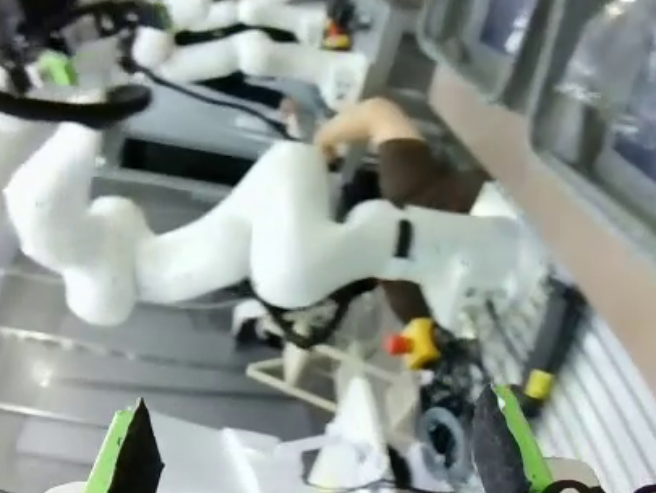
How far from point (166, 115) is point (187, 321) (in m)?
2.500

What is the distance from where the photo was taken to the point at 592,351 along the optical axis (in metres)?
0.685

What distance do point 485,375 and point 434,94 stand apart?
0.443 meters

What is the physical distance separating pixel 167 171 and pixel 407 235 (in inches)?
199.35

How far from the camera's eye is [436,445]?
3.222ft

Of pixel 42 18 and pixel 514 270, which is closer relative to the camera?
pixel 42 18

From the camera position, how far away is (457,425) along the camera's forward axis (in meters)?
0.918

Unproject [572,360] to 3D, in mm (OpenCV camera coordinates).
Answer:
(320, 146, 719)

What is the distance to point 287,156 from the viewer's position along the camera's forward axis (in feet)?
2.726

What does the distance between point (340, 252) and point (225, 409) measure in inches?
124.65

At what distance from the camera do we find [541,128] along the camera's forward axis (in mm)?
488

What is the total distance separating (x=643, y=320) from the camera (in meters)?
0.428

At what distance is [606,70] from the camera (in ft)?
1.336

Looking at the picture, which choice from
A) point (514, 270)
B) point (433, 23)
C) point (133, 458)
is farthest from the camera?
point (514, 270)

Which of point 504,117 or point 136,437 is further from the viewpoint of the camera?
point 504,117

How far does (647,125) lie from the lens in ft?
1.425

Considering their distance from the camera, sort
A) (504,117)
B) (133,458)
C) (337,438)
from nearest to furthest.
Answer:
(133,458)
(504,117)
(337,438)

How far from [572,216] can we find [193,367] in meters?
3.594

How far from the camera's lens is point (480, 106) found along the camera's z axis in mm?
767

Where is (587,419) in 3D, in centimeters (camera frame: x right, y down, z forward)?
(32.1, 20.8, 66.2)

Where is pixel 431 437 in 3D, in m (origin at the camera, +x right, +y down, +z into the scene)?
(0.182, 0.327, 0.982)

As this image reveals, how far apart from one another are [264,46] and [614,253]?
4.840 feet
